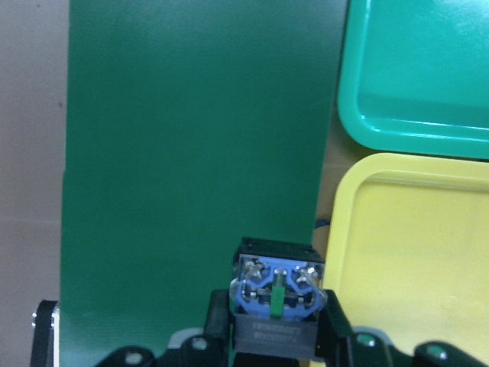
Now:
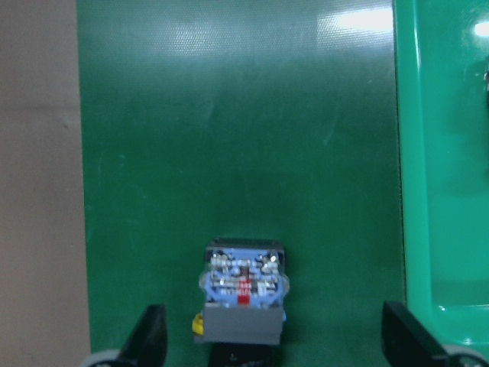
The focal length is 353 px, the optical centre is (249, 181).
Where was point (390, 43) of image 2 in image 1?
out of view
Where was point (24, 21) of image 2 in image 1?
out of view
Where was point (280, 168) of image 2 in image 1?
out of view
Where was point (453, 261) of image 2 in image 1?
[379, 80]
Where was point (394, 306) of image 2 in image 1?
on the gripper
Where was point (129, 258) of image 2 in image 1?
out of view
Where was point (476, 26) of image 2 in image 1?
out of view
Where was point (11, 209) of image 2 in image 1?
out of view
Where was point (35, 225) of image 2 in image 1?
out of view
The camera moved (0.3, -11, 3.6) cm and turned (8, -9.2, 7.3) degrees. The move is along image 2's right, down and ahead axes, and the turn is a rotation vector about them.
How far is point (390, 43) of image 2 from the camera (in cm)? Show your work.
In image 1: out of view, so can't triangulate
Depth ≈ 16.3 cm
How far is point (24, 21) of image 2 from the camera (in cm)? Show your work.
In image 1: out of view, so can't triangulate
Depth ≈ 23.8 cm
